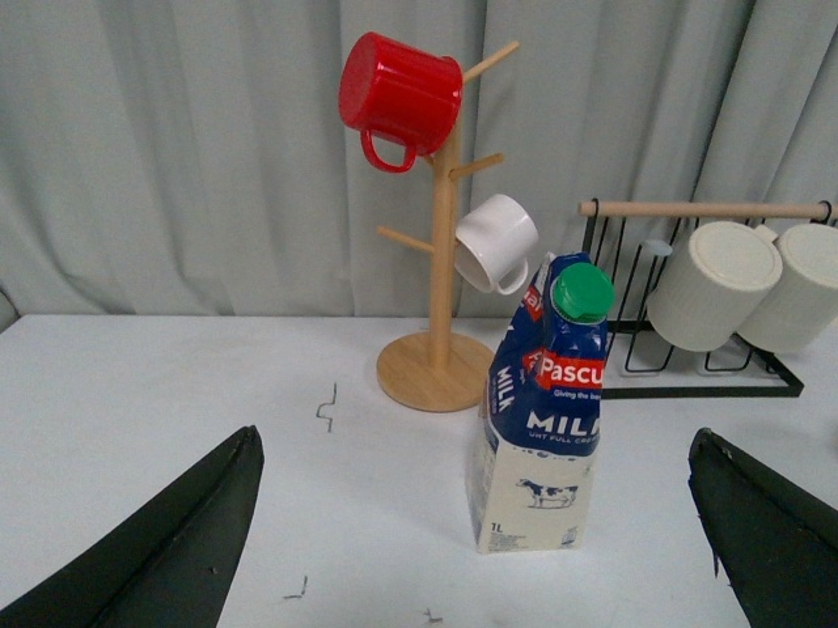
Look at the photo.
For the white mug at (x=495, y=236) to get to the cup, it must be dragged across the image to the right.
the on-screen vertical direction for getting the red mug at (x=400, y=97) to the wooden mug tree is down
As viewed by the camera, the red mug at (x=400, y=97) sits, relative to the gripper fingers, on the left.
